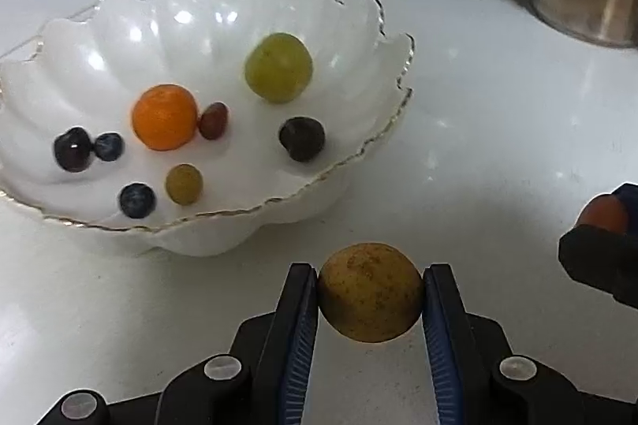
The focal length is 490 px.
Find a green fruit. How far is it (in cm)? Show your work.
Pixel: (276, 72)
Edges: (255, 93), (303, 45)
Size in the image = sqrt((303 - 255)**2 + (93 - 45)**2) = 68 px
True size ~ 4.7 cm
Depth = focal length * true size / size in the image = 490 * 4.7 / 68 = 33.9 cm
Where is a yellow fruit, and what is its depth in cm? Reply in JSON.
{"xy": [372, 285], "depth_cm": 11.1}
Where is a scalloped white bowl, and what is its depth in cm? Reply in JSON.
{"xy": [192, 32], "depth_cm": 37.9}
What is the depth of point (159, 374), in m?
0.20
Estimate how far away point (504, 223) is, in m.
0.28
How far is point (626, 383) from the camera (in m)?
0.20
